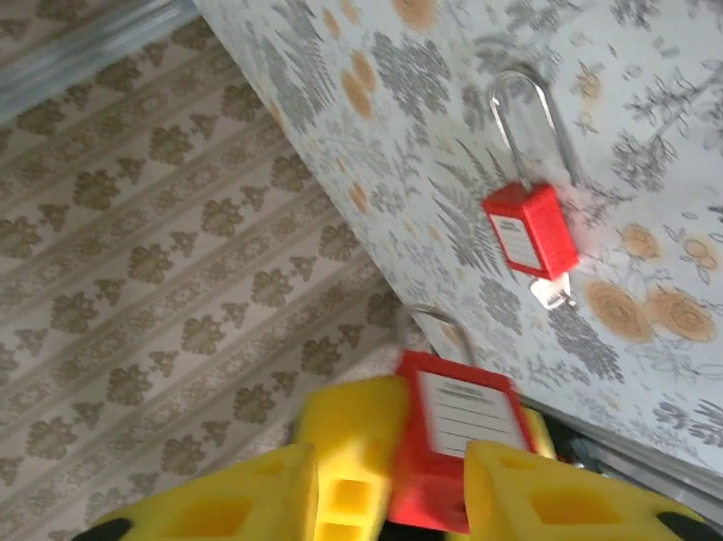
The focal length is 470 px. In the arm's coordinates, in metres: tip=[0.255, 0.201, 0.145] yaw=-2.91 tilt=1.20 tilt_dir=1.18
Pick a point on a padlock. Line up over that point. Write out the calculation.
Padlock: at (460, 403)
Spot straight below the gripper: right of the image
Error right in the image ≈ -0.001 m
Error up in the image ≈ -0.030 m
Image right, in the arm's axes = (cos(yaw), sin(yaw)) = (cos(-2.91), sin(-2.91)) = (-0.973, -0.230)
Image up, in the arm's axes = (-sin(yaw), cos(yaw)) = (0.230, -0.973)
Move = error right × image right + error up × image up = -0.001 × (-0.973, -0.230) + (-0.030) × (0.230, -0.973) = (-0.006, 0.029) m
Goal = tip + move = (0.255, 0.201) + (-0.006, 0.029) = (0.249, 0.230) m
Length of the move = √((-0.006)² + 0.029²) = 0.030 m
Lined up before the move (within 0.02 m)? 0.030 ≥ 0.02, so no
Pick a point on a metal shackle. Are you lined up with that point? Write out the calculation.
Metal shackle: at (519, 71)
Spot straight below the gripper: right of the image
Error right in the image ≈ -0.092 m
Error up in the image ≈ -0.064 m
Image right, in the arm's axes = (cos(yaw), sin(yaw)) = (cos(-2.91), sin(-2.91)) = (-0.973, -0.230)
Image up, in the arm's axes = (-sin(yaw), cos(yaw)) = (0.230, -0.973)
Move = error right × image right + error up × image up = -0.092 × (-0.973, -0.230) + (-0.064) × (0.230, -0.973) = (0.075, 0.083) m
Goal = tip + move = (0.255, 0.201) + (0.075, 0.083) = (0.330, 0.284) m
Length of the move = √(0.075² + 0.083²) = 0.112 m
Lined up (within 0.02 m)? 0.112 ≥ 0.02, so no
